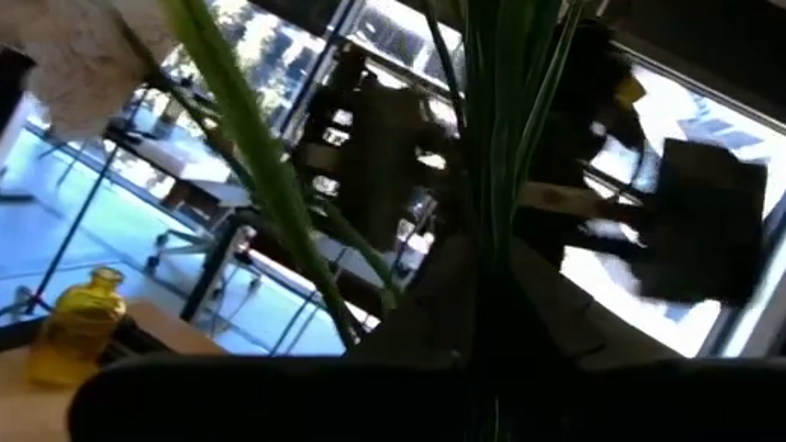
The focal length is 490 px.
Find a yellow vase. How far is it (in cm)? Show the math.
Location: (77, 326)
Edge pixels: (51, 315), (107, 344)
Size in pixels = sqrt((107 - 51)^2 + (344 - 315)^2) = 63 px
Actual size ≈ 6.5 cm
Distance from the camera = focal length * actual size / size in pixels = 490 * 6.5 / 63 = 50.6 cm
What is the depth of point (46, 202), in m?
2.81
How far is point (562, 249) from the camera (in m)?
0.20
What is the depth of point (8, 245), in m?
2.21
